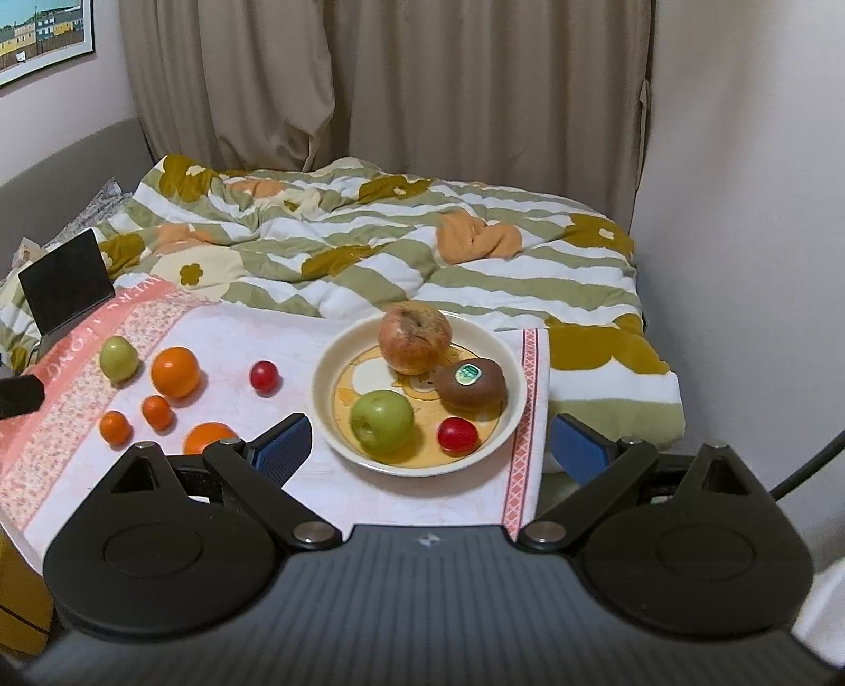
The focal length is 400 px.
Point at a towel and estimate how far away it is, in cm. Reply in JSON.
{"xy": [296, 338], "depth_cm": 44.7}
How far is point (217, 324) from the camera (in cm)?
46.5
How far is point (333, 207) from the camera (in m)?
1.170
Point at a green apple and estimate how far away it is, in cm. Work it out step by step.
Pixel: (381, 421)
Edge pixels: (370, 391), (397, 455)
Span in the image = √((397 - 370)² + (455 - 391)²) = 69 px
Physical span ≈ 5.7 cm
Distance from the camera = focal length · physical span / span in the image = 400 · 5.7 / 69 = 33.0 cm
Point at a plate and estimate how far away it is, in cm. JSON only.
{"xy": [510, 370], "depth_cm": 37.6}
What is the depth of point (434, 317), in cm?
38.1
